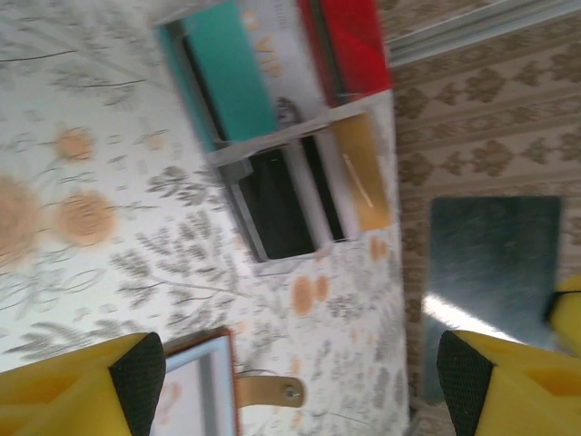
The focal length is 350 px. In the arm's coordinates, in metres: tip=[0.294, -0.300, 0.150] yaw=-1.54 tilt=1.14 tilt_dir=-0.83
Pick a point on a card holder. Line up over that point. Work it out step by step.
Card holder: at (201, 386)
Going straight down, the gripper lands at: (52, 322)
Gap right in the image ≈ 0.086 m
Gap up in the image ≈ -0.047 m
Image right, in the arm's axes = (cos(yaw), sin(yaw)) = (cos(-1.54), sin(-1.54)) = (0.031, -1.000)
Image up, in the arm's axes = (-sin(yaw), cos(yaw)) = (1.000, 0.031)
Move = gap right × image right + gap up × image up = 0.086 × (0.031, -1.000) + (-0.047) × (1.000, 0.031) = (-0.044, -0.087) m
Goal = tip + move = (0.294, -0.300) + (-0.044, -0.087) = (0.250, -0.387) m
Length of the move = √((-0.044)² + (-0.087)²) = 0.097 m
Already lined up (within 0.02 m)? 0.097 ≥ 0.02, so no
